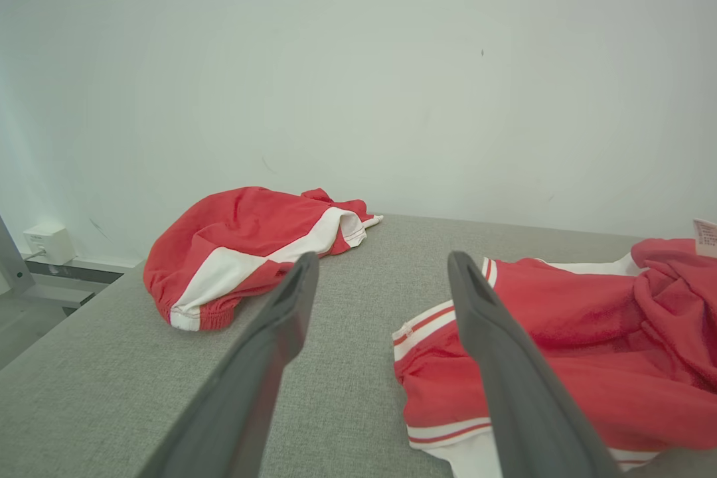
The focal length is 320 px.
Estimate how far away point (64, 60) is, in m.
0.61
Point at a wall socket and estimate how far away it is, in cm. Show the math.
Location: (50, 243)
Endpoints: (41, 223), (58, 264)
Size in pixels = √((58 − 41)² + (264 − 223)²) = 44 px
Physical size ≈ 10.9 cm
Distance from the camera = focal length × physical size ÷ size in pixels = 320 × 10.9 ÷ 44 = 79.3 cm
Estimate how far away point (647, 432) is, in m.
0.15
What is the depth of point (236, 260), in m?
0.27
